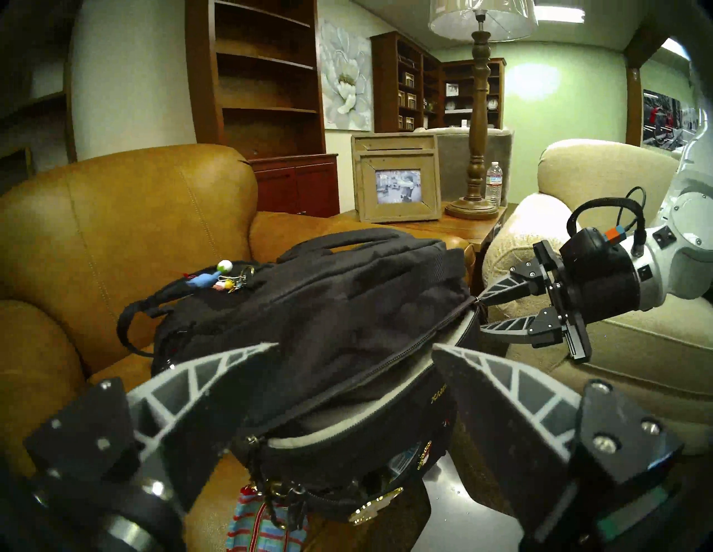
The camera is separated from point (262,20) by 149.7 cm.
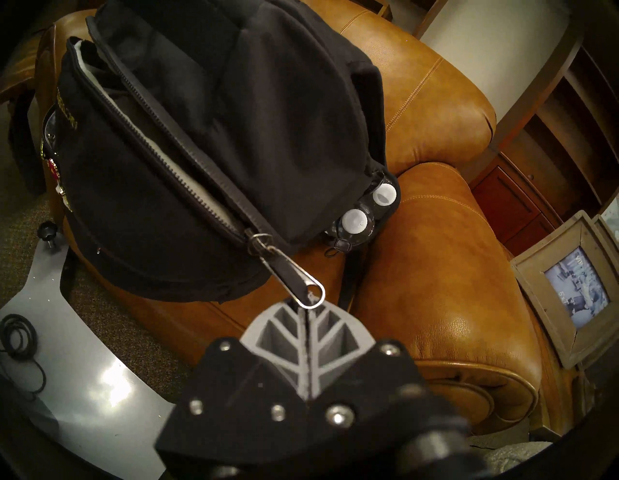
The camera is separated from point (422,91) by 60.8 cm.
